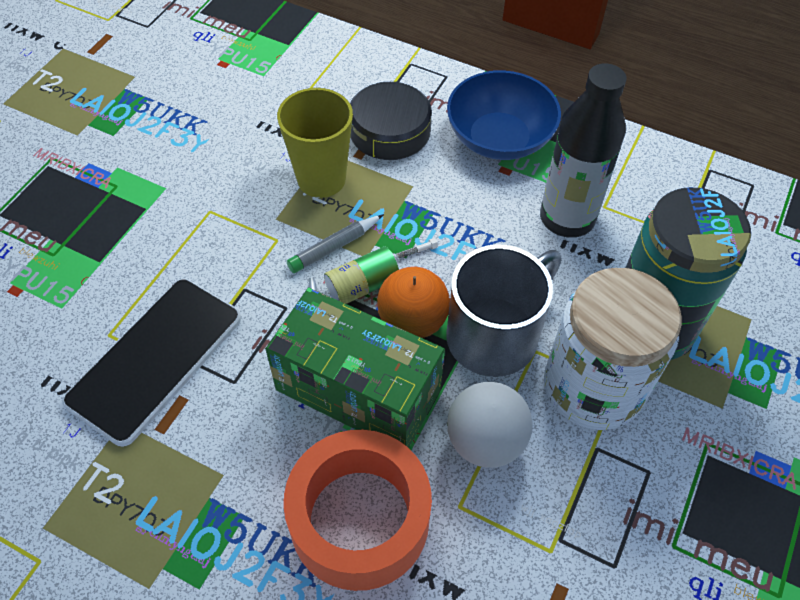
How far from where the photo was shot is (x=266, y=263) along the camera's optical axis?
0.778 metres

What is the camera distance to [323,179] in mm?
795

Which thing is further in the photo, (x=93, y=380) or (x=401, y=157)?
(x=401, y=157)

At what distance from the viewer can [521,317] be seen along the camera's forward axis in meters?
0.744

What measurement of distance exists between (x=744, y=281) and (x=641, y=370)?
0.764ft

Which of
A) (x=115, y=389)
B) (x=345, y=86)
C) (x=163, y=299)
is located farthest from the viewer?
(x=345, y=86)

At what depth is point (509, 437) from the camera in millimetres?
624

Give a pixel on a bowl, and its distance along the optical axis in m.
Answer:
(503, 114), 0.881 m

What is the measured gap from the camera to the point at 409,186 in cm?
83.1

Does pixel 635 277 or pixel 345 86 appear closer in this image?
pixel 635 277

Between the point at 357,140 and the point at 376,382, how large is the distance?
1.017 ft

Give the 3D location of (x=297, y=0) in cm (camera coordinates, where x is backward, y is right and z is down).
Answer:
(-242.0, -29.8, -87.0)

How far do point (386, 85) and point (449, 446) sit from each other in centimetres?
38.9

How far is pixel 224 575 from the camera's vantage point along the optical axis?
2.041 feet

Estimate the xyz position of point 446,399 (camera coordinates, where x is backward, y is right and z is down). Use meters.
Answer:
(-0.703, 0.039, 0.084)

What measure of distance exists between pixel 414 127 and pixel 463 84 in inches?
3.10

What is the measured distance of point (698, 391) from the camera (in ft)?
2.329

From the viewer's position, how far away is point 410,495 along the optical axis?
60.8 cm
